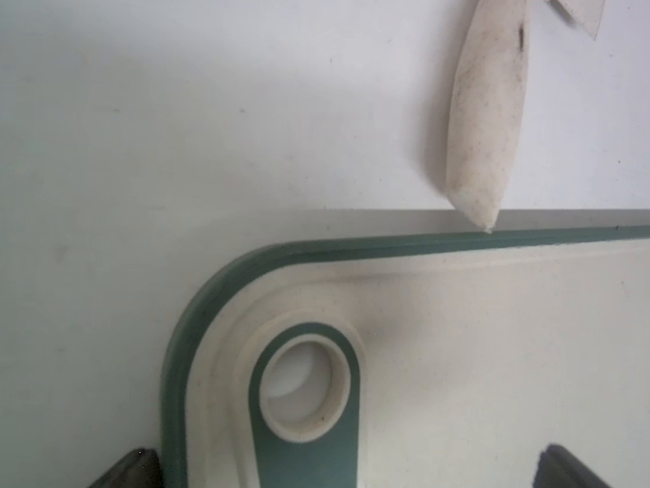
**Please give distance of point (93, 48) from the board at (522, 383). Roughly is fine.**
159 mm

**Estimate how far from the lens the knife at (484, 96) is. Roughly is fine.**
132 mm

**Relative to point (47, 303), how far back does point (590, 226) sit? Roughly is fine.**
86 mm

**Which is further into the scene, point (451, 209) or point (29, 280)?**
point (451, 209)

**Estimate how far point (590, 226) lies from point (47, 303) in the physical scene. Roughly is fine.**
197 mm

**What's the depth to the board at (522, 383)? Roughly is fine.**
140 mm

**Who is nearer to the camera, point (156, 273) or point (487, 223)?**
point (156, 273)

